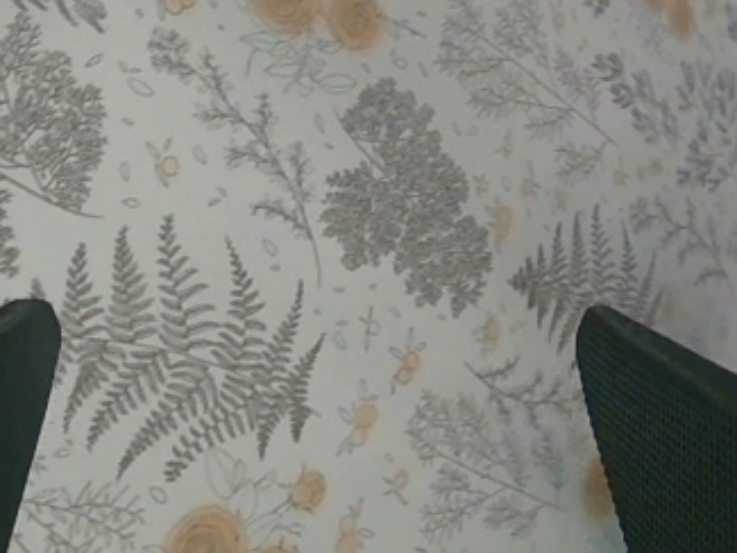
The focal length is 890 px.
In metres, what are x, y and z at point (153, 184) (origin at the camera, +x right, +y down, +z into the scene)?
(-0.082, -0.035, 0.334)

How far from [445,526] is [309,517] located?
0.307ft

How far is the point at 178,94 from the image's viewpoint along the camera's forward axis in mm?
337

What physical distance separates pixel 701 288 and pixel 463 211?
252 millimetres

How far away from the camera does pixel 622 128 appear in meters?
0.54

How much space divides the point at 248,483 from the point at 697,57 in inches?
16.38

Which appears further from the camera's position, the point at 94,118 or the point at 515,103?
the point at 515,103

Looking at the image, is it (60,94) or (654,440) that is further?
(60,94)

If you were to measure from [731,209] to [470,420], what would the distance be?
0.29m

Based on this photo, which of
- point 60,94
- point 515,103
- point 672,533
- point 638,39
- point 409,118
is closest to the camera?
point 672,533

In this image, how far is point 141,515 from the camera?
0.35 m

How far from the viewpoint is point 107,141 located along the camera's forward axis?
0.32m

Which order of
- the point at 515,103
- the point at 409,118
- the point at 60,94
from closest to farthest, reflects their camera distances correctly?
the point at 60,94 < the point at 409,118 < the point at 515,103

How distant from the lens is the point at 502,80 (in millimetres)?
463

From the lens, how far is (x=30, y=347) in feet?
0.45

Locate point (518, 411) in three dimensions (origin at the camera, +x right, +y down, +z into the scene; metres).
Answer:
(0.082, 0.073, 0.500)

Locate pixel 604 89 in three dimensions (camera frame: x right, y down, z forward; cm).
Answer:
(13.8, -11.1, 52.5)

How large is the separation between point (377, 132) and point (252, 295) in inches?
3.88

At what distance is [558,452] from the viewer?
53.1 centimetres

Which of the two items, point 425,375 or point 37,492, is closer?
point 37,492

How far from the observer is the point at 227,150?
355 mm

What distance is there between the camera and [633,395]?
12.5cm

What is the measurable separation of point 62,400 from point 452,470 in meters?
0.22
